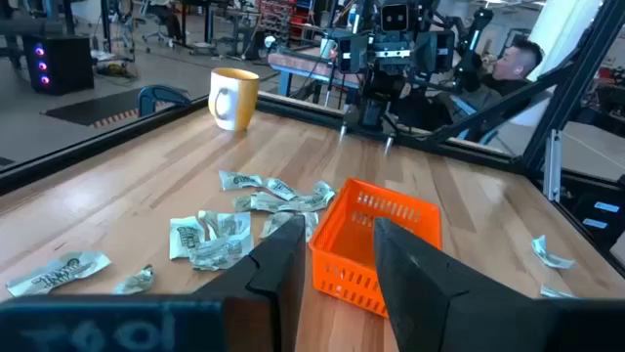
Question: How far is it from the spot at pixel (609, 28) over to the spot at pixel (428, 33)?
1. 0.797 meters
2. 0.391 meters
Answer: 2.

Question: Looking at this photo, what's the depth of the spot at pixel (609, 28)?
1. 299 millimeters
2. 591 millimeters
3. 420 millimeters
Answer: 2.

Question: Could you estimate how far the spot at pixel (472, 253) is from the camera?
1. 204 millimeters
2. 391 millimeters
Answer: 2.

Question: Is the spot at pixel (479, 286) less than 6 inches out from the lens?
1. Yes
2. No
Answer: 1.

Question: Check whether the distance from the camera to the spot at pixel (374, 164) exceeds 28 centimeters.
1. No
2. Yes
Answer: 2.

